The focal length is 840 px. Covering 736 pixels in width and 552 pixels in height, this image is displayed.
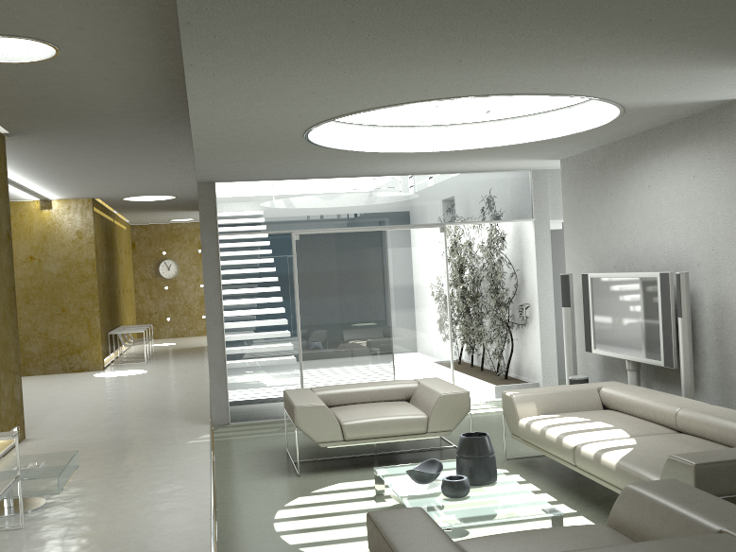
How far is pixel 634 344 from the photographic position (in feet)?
24.1

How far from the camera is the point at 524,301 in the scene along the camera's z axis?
34.2 ft

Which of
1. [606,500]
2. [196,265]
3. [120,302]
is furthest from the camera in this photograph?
[196,265]

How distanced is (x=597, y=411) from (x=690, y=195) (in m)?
1.90

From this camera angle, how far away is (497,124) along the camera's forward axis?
25.4ft

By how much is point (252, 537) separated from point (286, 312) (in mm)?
4417

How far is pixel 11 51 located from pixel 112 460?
12.2 ft

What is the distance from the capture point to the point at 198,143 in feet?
21.7

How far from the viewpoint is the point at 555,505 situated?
5.53 m

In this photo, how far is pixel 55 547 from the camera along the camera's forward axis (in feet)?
17.1

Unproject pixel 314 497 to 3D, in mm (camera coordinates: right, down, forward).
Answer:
(-391, 1607, 6044)

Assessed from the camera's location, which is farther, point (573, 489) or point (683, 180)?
point (683, 180)

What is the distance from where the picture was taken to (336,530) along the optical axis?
5.24 meters

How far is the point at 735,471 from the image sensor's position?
13.7 ft

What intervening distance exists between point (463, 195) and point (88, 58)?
489 centimetres

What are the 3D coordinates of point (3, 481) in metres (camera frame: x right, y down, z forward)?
(-2.39, 1.35, 5.44)

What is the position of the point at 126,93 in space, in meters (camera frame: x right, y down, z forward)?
(-2.13, -1.61, 7.37)

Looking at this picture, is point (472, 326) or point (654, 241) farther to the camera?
point (472, 326)

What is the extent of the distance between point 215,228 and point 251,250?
0.46 metres

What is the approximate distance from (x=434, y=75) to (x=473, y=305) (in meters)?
7.04

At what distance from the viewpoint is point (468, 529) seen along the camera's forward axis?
5.12m

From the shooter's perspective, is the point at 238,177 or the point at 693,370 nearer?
the point at 693,370

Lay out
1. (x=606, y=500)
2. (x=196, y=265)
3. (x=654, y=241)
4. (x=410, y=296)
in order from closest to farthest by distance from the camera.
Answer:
(x=606, y=500) → (x=654, y=241) → (x=410, y=296) → (x=196, y=265)
